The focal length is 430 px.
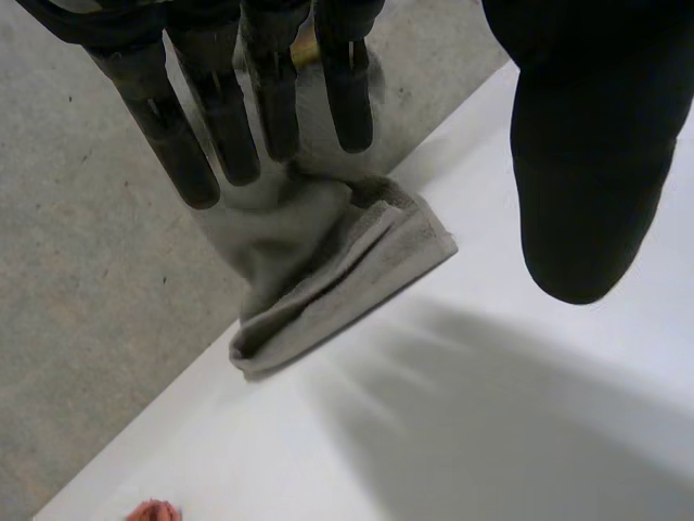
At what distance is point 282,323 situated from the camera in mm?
363

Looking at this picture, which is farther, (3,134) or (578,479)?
(3,134)

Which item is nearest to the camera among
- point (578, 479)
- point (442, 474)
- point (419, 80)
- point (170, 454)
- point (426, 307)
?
point (578, 479)

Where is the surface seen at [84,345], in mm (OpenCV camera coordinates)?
(-313, 97, 500)

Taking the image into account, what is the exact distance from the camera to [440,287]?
26.5 cm

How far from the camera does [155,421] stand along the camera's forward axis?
17.87 inches

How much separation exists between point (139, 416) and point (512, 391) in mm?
494

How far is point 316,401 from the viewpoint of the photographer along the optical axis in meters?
0.26

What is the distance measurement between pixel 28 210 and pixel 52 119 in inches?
4.10

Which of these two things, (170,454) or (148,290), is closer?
(170,454)

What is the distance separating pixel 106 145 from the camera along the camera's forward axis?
0.49m

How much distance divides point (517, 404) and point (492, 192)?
7.76 inches

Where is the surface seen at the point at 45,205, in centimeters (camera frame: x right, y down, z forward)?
(-34.2, -6.6, 47.6)

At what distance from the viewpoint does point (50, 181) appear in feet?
1.56

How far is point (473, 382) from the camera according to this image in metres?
0.18

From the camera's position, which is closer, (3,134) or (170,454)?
(170,454)

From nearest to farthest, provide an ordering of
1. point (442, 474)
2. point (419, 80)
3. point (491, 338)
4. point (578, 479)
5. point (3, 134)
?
1. point (578, 479)
2. point (442, 474)
3. point (491, 338)
4. point (3, 134)
5. point (419, 80)

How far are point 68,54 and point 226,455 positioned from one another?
0.47m

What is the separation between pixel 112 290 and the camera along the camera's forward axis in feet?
1.66

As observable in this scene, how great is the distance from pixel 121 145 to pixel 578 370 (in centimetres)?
52.3

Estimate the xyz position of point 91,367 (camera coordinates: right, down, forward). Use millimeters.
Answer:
(-307, 123, 505)

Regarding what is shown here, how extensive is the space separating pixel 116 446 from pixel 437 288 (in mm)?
436

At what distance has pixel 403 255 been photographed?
318 millimetres
